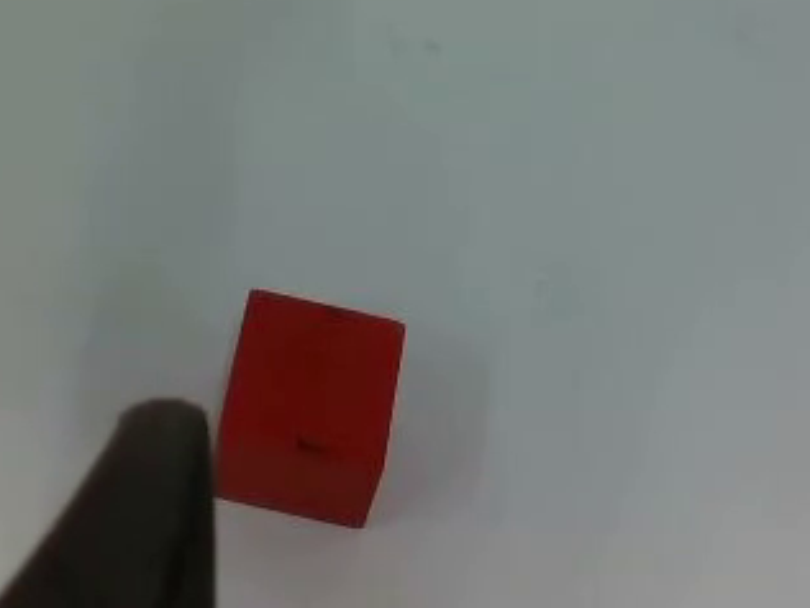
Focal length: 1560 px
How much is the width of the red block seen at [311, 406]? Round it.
I'd put it at 5 cm.

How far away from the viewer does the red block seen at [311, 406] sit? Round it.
Maybe 46 cm.

